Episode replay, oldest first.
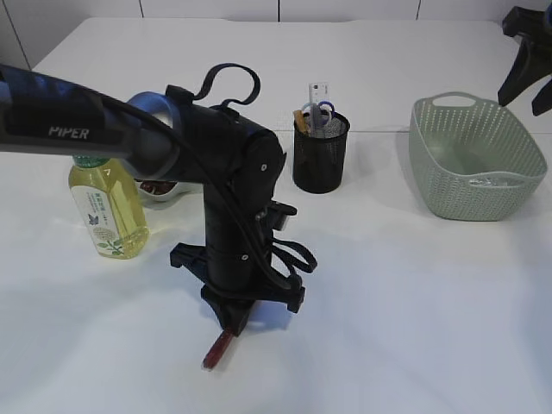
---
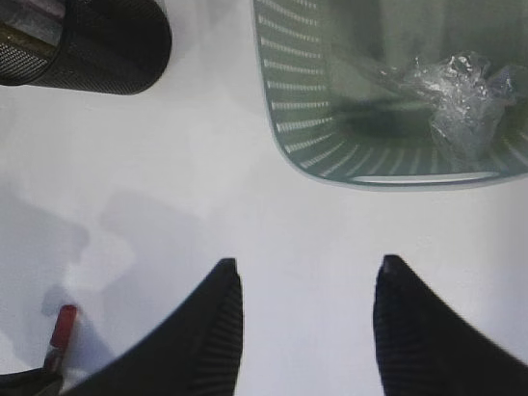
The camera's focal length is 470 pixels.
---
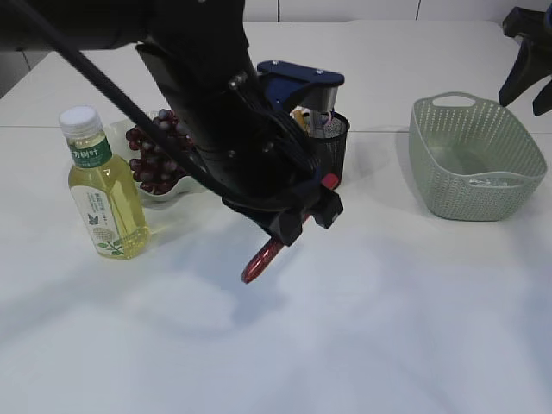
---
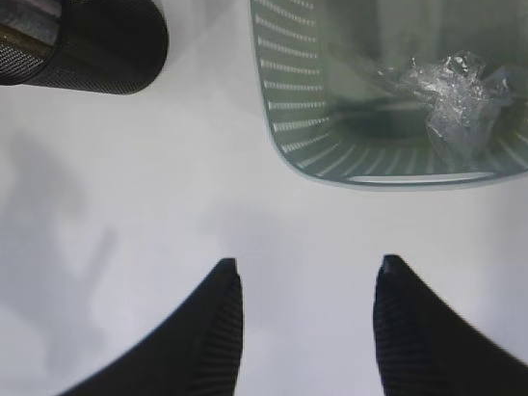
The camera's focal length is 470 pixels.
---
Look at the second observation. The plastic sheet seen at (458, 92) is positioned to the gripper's right.
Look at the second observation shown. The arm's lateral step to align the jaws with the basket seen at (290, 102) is 0.6 centimetres to the left.
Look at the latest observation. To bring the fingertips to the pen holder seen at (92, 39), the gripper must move 12.3 centimetres to the left, 2.7 centimetres up and 19.3 centimetres forward.
